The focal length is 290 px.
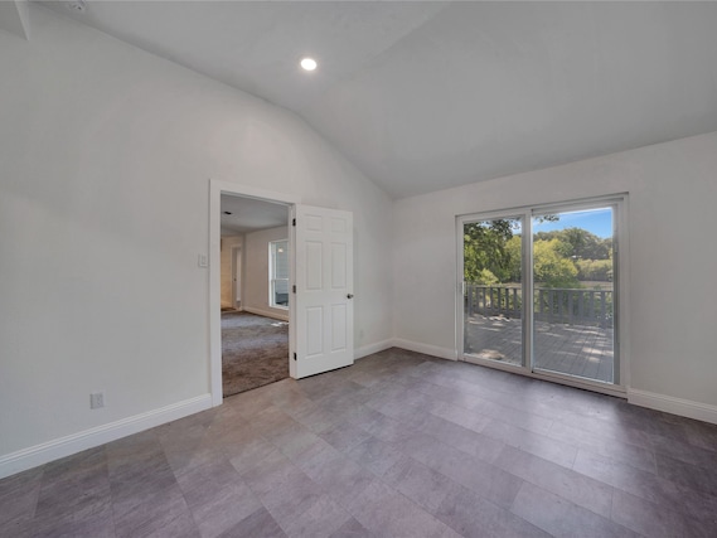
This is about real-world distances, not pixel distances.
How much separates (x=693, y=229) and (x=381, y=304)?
3311 millimetres

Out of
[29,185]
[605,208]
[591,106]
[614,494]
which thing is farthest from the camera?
[605,208]

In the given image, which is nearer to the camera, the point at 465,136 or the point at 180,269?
the point at 180,269

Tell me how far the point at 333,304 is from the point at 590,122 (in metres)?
3.12

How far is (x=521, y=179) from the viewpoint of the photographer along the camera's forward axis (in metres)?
3.31

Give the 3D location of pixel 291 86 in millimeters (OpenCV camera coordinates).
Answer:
(-659, -1818, 2868)

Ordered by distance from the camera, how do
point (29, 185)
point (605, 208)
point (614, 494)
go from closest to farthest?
point (614, 494)
point (29, 185)
point (605, 208)

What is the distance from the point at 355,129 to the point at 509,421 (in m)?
3.34

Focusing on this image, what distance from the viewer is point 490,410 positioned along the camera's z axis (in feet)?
8.37

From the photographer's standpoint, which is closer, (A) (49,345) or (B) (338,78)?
(A) (49,345)

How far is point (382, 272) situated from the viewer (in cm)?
444

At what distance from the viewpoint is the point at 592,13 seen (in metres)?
1.83

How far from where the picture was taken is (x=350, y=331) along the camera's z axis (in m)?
3.76

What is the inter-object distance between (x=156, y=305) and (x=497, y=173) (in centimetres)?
377

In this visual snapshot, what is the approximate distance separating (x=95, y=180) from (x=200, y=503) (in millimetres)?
2276

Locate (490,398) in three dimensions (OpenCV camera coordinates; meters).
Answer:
(1.29, 1.26, 2.77)

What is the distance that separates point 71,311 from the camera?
6.70 feet

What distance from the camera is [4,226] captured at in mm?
1831

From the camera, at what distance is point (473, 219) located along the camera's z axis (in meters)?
3.80

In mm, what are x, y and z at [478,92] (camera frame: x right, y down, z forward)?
(1083, -1589, 2574)

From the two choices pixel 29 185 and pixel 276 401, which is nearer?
pixel 29 185

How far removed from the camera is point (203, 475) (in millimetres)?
1801

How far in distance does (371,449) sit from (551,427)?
4.78 ft
